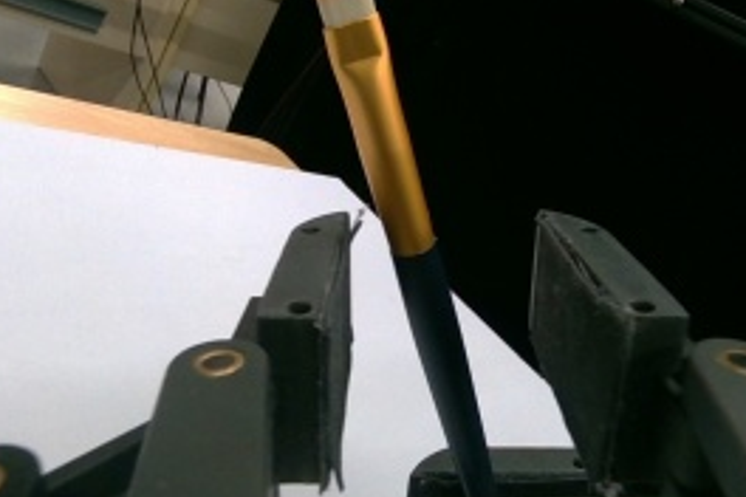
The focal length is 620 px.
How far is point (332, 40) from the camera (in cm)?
8.3
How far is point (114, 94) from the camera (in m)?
1.64
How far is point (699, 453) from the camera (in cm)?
6.7
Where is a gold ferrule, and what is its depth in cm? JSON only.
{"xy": [357, 49], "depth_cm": 8.3}
